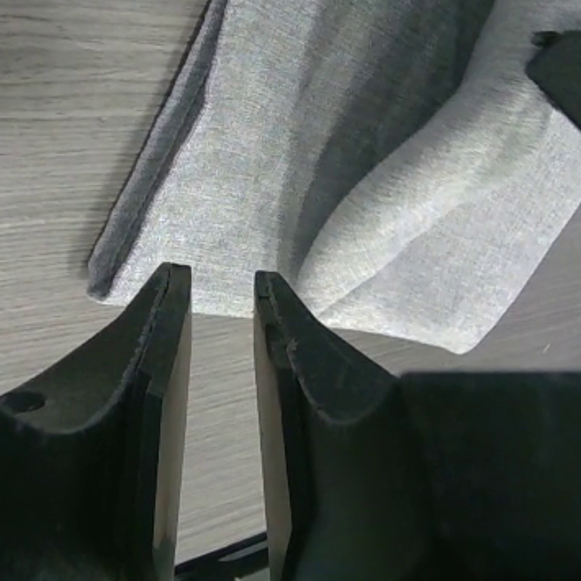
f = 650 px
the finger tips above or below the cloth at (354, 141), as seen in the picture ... Below.
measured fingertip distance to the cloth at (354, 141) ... 115 millimeters.
